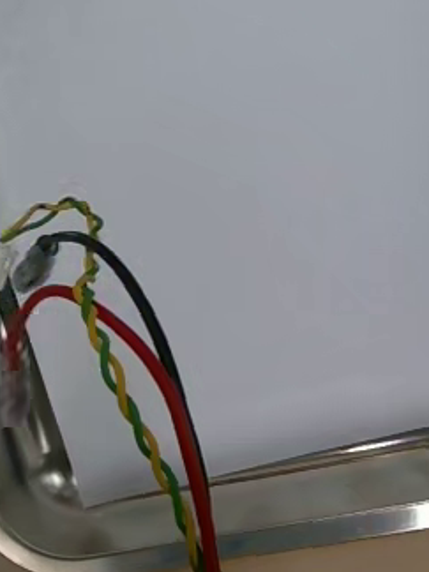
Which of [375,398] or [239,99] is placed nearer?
[239,99]

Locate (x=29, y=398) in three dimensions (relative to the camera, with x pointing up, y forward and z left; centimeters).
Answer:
(-4.2, 26.0, 6.9)

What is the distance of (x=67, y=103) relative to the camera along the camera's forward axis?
23.5cm

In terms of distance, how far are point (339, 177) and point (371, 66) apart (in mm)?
37

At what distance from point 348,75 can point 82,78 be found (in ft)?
0.288

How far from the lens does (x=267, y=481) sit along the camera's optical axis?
0.854 feet

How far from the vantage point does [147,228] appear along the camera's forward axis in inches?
9.61

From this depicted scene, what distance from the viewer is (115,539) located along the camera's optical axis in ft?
0.826

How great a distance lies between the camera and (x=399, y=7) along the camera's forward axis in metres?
0.225

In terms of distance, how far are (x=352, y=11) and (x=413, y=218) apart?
71mm

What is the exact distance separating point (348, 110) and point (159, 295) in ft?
0.297

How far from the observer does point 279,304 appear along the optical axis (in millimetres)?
249

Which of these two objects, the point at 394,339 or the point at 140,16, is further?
the point at 394,339

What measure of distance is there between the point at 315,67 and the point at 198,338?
10.1 cm

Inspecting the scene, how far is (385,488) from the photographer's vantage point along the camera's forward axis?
9.65 inches

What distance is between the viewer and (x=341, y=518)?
0.785 feet

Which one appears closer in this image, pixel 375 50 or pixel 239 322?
pixel 375 50

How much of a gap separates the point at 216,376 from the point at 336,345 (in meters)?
0.045

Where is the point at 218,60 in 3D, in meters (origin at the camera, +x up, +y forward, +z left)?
(0.073, 0.230, -0.001)

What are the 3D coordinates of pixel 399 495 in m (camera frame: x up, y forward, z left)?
(-0.073, 0.241, -0.065)

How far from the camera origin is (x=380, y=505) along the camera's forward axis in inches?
9.42
